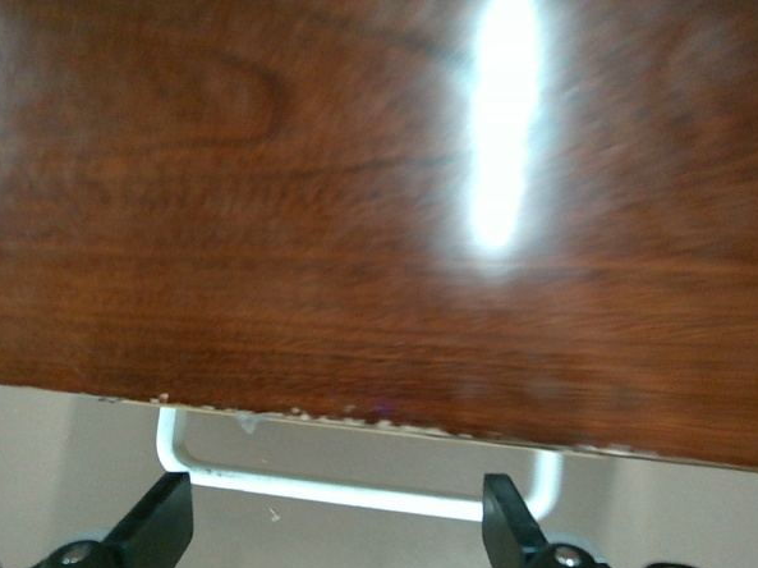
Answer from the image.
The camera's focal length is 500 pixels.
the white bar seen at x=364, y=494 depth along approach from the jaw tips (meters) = 0.035
